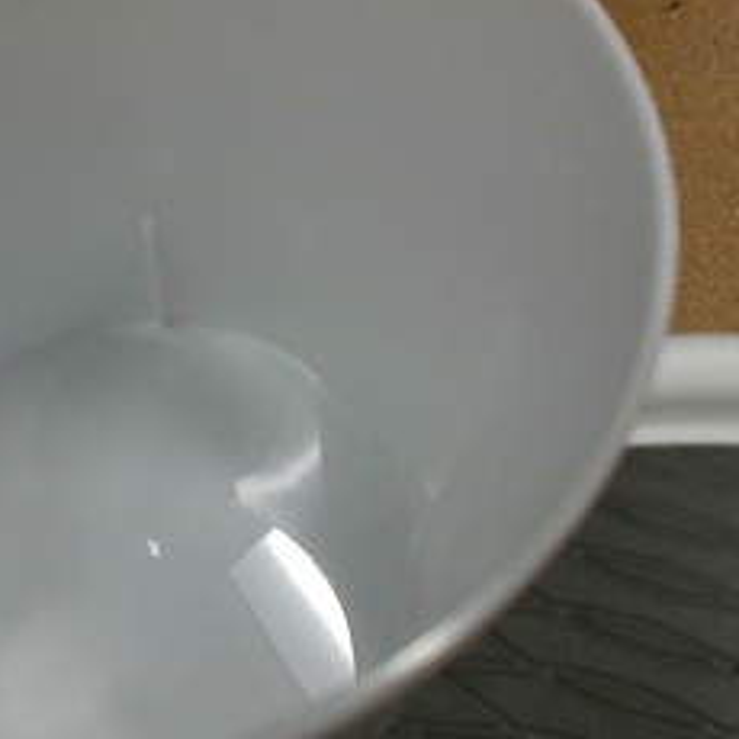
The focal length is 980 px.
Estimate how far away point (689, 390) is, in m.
0.17
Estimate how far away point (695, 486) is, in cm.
16.3
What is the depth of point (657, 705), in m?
0.15
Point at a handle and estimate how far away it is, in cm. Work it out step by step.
Pixel: (692, 380)
Edges: (682, 335), (682, 445)
Size in pixels = 445 - 335 = 110 px
True size: about 1.8 cm
Depth = focal length * true size / size in pixels = 980 * 1.8 / 110 = 16.0 cm
